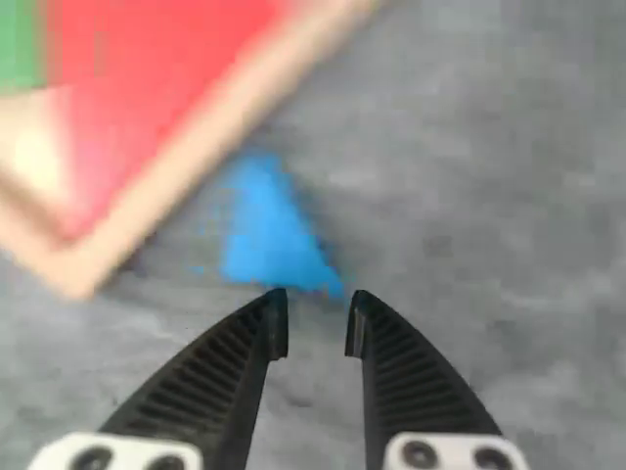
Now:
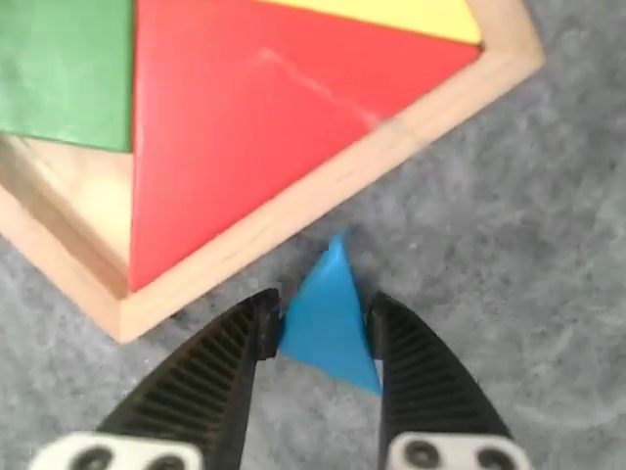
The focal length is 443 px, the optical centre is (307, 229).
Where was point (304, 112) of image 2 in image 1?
[192, 22]
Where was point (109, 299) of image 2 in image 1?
[53, 253]
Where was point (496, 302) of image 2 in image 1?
[442, 193]
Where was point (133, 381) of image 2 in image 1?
[104, 348]
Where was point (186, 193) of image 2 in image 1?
[102, 130]
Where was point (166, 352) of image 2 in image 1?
[129, 310]
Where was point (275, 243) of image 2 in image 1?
[199, 163]
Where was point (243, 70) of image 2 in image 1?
out of view
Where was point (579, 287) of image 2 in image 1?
[522, 160]
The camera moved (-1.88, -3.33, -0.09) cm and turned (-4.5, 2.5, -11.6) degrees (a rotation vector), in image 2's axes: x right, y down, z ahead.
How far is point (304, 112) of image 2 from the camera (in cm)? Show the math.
Same point in image 1: (192, 22)
Lens distortion: small
Corrected for the turn = (192, 22) rotated by (4.5, -2.5, 11.6) degrees = (216, -47)
Parallax in y = -47 - 112 = -159 px
Pixels from centre = -47 - 229 = -276 px
Depth = (focal length * move down - pixels from centre * move ahead) / parallax = (443 * (-3.33) - (-276) * (-0.09)) / (-159) = (-1475.19 - 24.84) / (-159) = -1500.03 / (-159) = 9.4 cm
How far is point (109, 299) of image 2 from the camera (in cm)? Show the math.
Same point in image 1: (53, 253)
Lens distortion: small
Corrected for the turn = (53, 253) rotated by (4.5, -2.5, 11.6) degrees = (30, 163)
Parallax in y = 163 - 299 = -136 px
Pixels from centre = 163 - 229 = -66 px
Depth = (focal length * move down - pixels from centre * move ahead) / parallax = (443 * (-3.33) - (-66) * (-0.09)) / (-136) = (-1475.19 - 5.94) / (-136) = -1481.13 / (-136) = 10.9 cm
